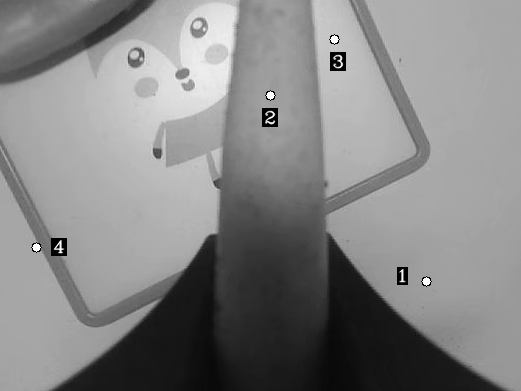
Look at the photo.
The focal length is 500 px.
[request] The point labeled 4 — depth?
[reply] roughly 11.8 in
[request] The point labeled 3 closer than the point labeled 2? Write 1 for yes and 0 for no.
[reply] 0
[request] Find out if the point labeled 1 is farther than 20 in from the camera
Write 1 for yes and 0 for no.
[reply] 0
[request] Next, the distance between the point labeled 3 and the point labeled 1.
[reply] roughly 5.9 in
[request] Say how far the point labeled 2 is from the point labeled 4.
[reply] roughly 10.3 in
